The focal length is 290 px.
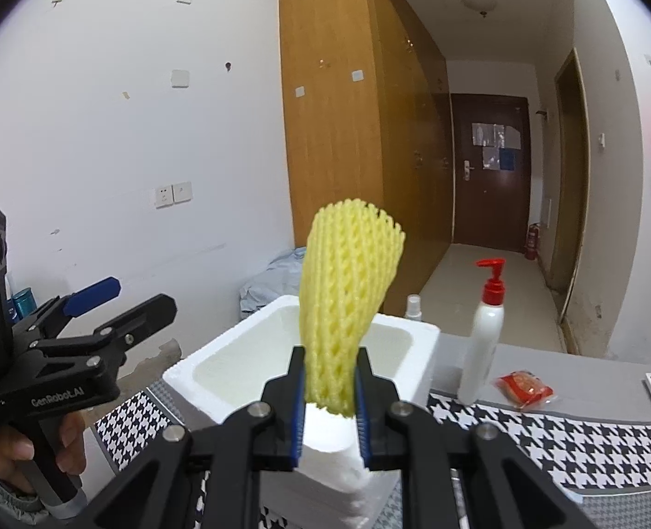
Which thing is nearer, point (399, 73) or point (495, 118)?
point (399, 73)

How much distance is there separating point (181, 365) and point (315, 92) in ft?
5.036

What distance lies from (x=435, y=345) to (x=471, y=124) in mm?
3741

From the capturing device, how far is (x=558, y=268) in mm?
1990

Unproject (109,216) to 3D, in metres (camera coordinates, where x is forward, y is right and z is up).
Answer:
(0.819, -0.798, 0.190)

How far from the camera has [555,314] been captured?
66.69 inches

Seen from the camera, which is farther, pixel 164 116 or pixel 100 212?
pixel 164 116

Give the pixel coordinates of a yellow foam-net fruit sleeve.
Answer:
(345, 300)

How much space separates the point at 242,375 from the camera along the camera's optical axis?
9.91 inches

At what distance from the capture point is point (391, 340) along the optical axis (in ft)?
0.826

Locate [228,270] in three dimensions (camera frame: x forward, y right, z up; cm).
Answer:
(135.0, -48.1, -2.8)

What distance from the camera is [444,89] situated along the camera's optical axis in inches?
105.29

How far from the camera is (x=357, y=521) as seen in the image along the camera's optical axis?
0.126 metres

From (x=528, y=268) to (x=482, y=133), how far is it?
1.745 metres

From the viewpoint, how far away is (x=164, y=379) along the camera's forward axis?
186 millimetres

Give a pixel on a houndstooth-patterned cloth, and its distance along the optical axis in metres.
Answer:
(537, 434), 0.236 metres

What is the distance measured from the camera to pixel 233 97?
118.8 cm

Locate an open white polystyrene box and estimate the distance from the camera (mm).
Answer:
(414,337), 225 mm

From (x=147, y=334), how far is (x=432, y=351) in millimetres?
201

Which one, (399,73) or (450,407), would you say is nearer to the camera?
(450,407)
